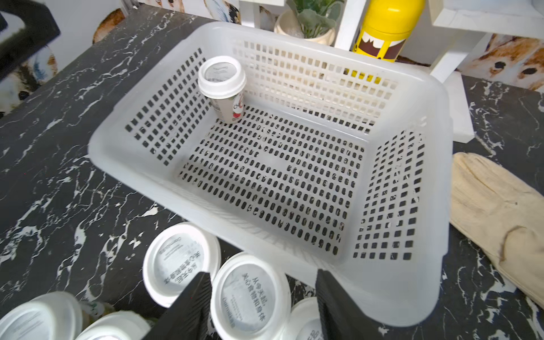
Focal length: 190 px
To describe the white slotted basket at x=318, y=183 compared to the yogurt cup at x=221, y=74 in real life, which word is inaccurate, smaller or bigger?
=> smaller
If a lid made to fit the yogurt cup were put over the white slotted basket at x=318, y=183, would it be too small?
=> yes
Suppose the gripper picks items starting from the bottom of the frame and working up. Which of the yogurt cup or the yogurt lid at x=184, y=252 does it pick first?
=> the yogurt lid
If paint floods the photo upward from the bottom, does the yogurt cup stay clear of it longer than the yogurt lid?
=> yes
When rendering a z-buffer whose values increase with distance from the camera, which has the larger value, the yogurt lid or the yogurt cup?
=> the yogurt cup
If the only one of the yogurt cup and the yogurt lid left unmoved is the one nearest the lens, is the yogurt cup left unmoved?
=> no
